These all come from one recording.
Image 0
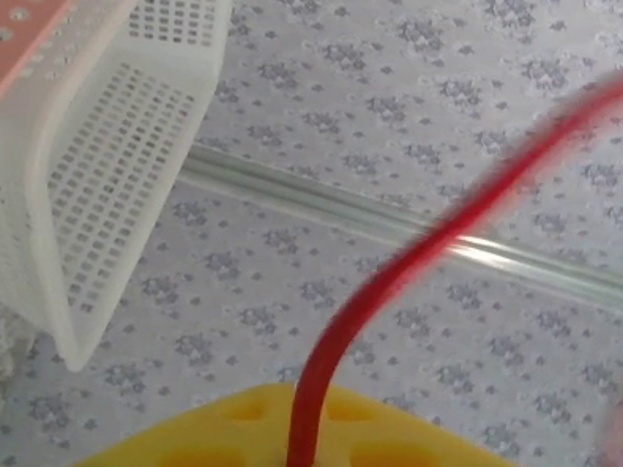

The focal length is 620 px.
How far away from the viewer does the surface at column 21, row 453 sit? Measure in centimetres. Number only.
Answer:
66.3
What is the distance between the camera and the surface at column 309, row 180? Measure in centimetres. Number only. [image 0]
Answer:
85.6
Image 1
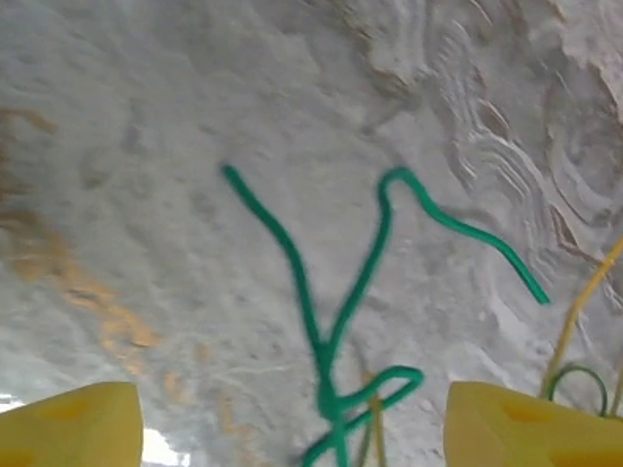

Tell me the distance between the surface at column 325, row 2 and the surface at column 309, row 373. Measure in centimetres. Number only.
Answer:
8.8
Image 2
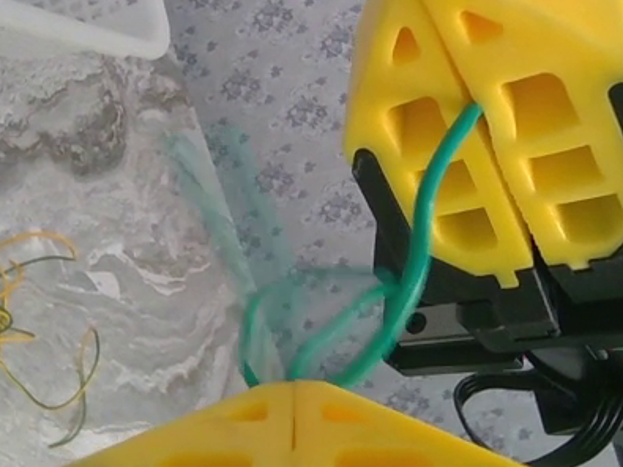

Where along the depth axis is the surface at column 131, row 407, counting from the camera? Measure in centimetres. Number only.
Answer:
44.7
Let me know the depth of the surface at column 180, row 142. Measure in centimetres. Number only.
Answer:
61.2
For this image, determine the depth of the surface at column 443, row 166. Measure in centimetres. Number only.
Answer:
10.5
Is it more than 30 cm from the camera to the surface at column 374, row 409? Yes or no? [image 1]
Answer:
No
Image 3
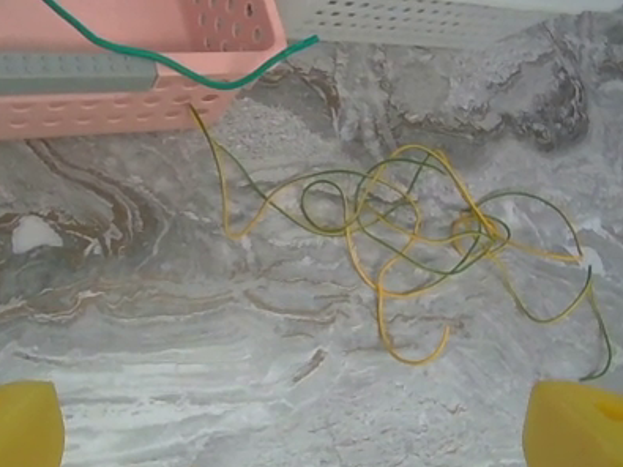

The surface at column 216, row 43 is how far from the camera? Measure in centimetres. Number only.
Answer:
32.7
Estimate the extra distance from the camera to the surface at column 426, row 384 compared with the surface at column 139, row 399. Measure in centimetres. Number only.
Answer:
7.2
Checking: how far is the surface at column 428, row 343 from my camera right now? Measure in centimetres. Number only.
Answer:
35.9
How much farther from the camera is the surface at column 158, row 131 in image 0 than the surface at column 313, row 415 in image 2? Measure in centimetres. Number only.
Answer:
48.6
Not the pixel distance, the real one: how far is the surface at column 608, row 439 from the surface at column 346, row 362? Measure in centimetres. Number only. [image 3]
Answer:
25.9
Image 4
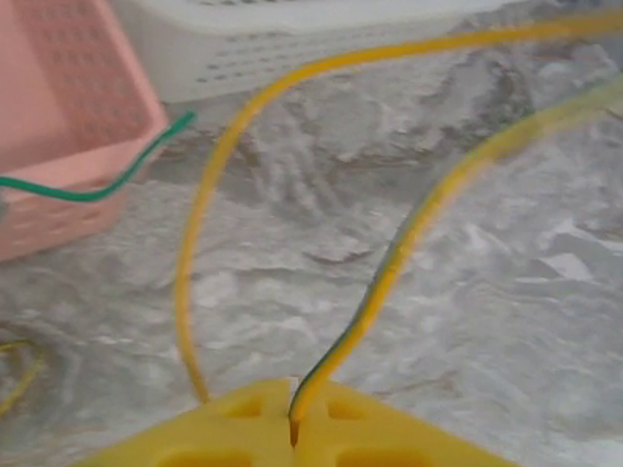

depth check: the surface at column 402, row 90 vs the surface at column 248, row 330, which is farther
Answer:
surface at column 402, row 90
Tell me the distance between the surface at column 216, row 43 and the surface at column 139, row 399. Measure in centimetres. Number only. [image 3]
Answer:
18.5
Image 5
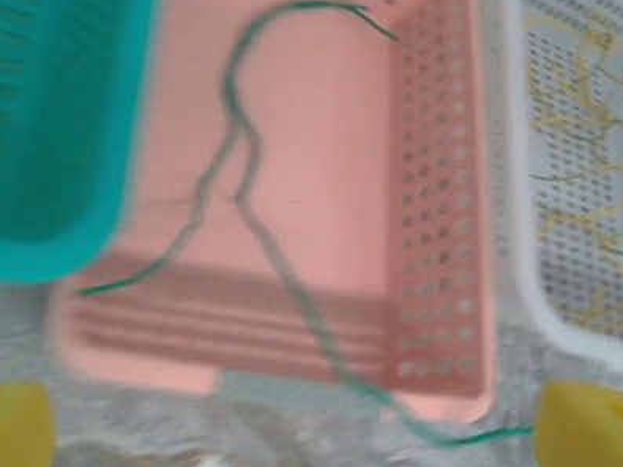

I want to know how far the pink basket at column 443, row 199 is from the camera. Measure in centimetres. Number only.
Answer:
36.6
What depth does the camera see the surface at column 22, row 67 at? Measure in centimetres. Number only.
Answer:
31.2
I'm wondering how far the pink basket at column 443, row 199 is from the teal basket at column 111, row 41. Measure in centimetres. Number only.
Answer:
20.9
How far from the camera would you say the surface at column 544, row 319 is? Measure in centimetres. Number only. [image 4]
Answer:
37.3
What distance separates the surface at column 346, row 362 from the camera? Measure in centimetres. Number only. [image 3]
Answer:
33.1
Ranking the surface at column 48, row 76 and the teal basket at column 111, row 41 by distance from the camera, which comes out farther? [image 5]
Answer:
surface at column 48, row 76
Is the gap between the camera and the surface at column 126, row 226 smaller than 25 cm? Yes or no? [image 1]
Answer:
Yes
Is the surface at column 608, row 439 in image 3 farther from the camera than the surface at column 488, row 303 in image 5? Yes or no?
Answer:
No
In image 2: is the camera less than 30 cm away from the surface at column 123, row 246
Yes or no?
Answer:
No
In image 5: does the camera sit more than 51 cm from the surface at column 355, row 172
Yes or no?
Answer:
No
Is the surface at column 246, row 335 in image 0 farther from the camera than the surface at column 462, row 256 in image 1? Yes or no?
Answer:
Yes
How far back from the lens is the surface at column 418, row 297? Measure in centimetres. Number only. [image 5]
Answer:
36.6
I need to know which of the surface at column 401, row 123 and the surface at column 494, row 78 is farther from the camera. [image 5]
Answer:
surface at column 401, row 123
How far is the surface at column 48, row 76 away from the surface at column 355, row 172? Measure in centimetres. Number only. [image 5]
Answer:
19.5
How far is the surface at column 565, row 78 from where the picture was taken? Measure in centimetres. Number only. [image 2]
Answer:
9.3
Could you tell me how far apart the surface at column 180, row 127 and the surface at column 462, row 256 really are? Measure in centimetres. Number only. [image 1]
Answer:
9.1
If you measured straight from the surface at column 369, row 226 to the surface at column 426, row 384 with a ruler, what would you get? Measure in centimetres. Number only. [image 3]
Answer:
9.3
